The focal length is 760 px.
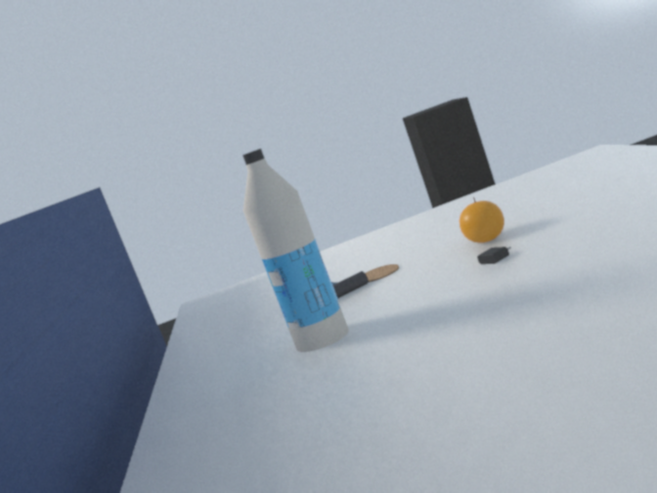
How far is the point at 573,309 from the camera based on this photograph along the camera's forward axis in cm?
94.2

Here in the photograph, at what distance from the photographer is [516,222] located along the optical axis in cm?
148.0

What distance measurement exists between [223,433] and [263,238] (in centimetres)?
30.2

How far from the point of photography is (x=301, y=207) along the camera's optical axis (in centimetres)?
114.2

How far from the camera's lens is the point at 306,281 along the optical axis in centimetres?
113.4

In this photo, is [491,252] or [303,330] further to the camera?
[491,252]

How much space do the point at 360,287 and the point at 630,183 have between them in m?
0.559

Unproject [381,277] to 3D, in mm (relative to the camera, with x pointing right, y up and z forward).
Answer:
(100, -58, 1429)

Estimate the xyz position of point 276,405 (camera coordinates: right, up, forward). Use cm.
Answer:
(-6.8, -20.6, 98.8)

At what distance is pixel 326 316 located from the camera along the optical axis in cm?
114.8

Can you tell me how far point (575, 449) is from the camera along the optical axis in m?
0.639

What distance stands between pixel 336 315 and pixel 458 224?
1.901ft

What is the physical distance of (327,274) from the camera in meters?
1.165

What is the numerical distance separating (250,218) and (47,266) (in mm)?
342

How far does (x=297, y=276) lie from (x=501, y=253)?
0.357m

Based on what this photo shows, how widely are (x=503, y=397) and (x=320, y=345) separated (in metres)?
0.418

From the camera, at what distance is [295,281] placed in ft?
3.713

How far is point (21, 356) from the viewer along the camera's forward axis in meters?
0.956

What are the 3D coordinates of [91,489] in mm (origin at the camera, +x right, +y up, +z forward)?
(-318, -326, 1024)
